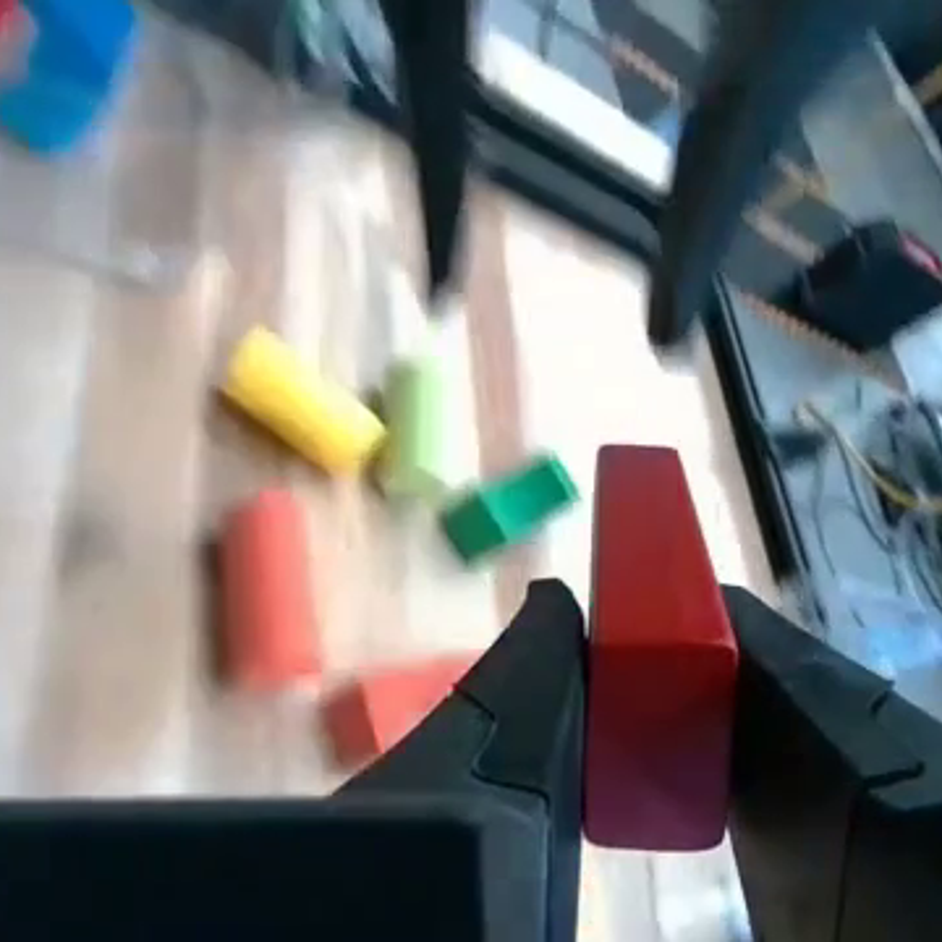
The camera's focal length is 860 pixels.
What gripper opening do I need for the orange cylinder?
[A] 0.047 metres
[B] 0.032 metres
[C] 0.070 metres
[D] 0.022 metres

[B]

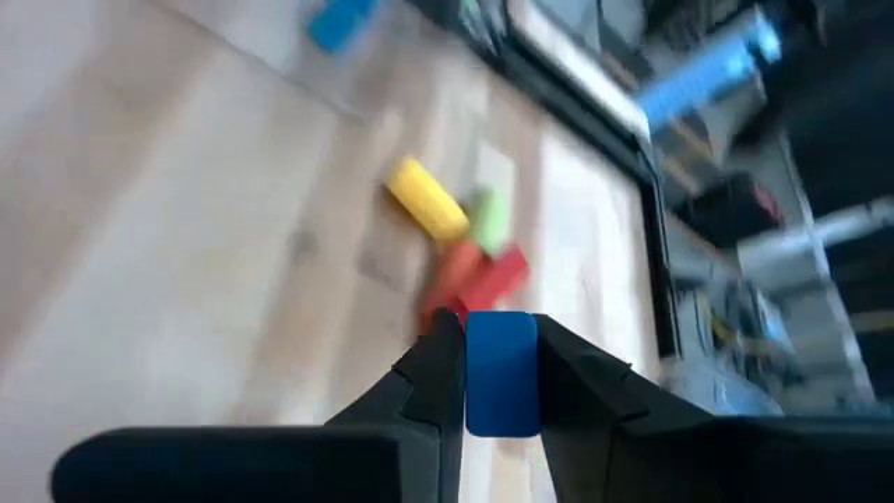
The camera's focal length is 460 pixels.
What gripper opening do I need for the yellow cylinder?
[A] 0.057 metres
[B] 0.007 metres
[C] 0.014 metres
[D] 0.028 metres

[D]

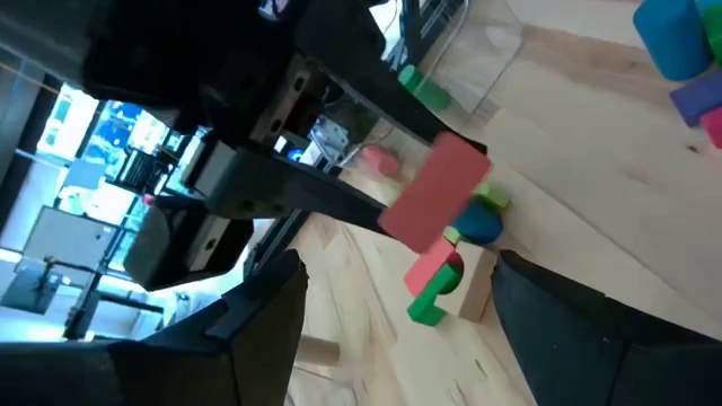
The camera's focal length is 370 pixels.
What gripper opening do I need for the red block at (x=426, y=208)?
[A] 0.014 metres
[B] 0.027 metres

[A]

